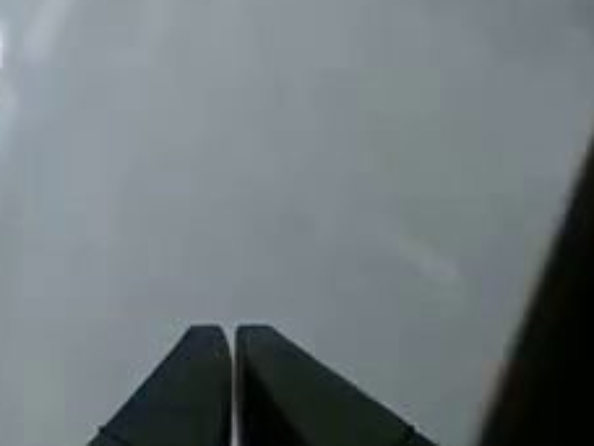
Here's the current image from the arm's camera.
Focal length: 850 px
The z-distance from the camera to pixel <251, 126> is 31.6 cm.
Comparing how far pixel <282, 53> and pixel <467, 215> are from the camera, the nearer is pixel <282, 53>.
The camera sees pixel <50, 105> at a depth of 27.4 cm.
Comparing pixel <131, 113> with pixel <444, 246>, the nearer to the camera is pixel <131, 113>.
